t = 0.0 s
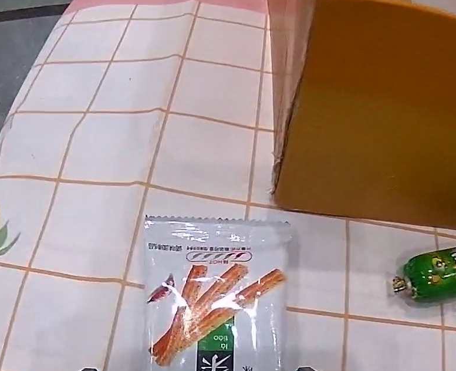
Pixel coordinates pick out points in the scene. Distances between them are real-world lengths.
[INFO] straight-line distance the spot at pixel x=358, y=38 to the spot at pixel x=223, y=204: 4.2 in
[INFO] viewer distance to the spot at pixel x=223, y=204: 8.0 in
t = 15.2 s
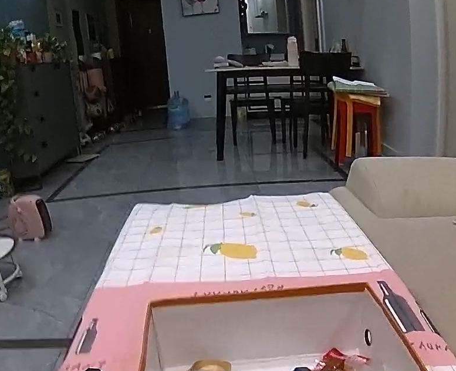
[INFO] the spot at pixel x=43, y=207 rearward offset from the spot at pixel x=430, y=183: 36.9 in
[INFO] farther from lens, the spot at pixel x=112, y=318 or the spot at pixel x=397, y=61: the spot at pixel x=397, y=61
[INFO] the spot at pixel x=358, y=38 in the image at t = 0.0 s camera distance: 4.9 in
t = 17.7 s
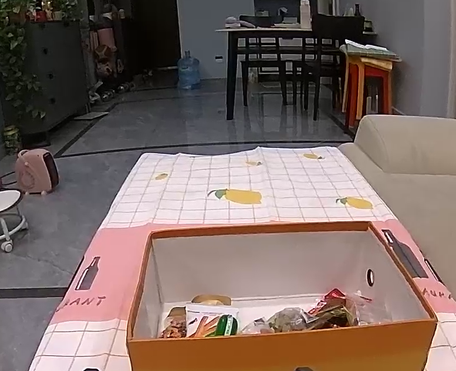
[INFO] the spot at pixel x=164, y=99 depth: 183.1 in
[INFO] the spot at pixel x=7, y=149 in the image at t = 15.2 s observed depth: 117.5 in
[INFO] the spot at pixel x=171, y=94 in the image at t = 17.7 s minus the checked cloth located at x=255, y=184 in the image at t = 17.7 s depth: 149.5 in
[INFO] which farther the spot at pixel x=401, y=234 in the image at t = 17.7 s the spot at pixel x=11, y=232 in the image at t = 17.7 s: the spot at pixel x=11, y=232 in the image at t = 17.7 s
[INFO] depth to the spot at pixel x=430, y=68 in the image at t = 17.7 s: 98.5 in
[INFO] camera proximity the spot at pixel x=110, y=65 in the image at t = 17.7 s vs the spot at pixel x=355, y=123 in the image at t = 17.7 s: the spot at pixel x=355, y=123 in the image at t = 17.7 s
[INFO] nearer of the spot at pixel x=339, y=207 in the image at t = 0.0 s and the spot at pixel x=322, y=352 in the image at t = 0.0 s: the spot at pixel x=322, y=352 in the image at t = 0.0 s
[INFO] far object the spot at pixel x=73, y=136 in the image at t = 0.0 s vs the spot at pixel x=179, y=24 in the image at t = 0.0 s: the spot at pixel x=179, y=24 in the image at t = 0.0 s
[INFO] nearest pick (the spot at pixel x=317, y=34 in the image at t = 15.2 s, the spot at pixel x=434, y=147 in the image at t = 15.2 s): the spot at pixel x=434, y=147 in the image at t = 15.2 s
